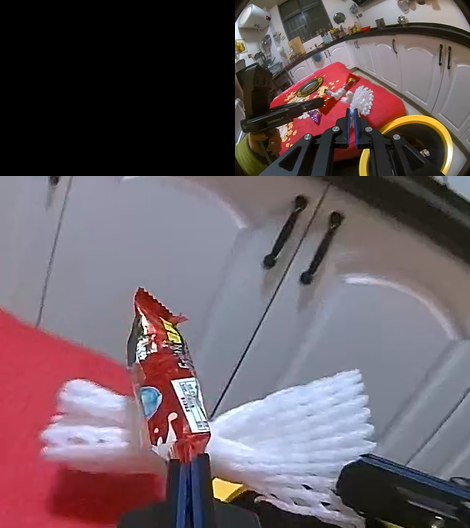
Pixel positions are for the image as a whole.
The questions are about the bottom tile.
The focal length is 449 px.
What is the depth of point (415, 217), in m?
0.552
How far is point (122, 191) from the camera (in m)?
0.678
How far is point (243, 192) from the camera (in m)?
0.627
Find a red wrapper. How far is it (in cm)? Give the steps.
Position in the image: (167, 375)
Edge pixels: (137, 381), (194, 367)
Apparent span = √((194 − 137)² + (381 − 367)²) = 59 px
True span ≈ 2.1 cm
Depth = focal length × true span / apparent span = 449 × 2.1 / 59 = 16.0 cm
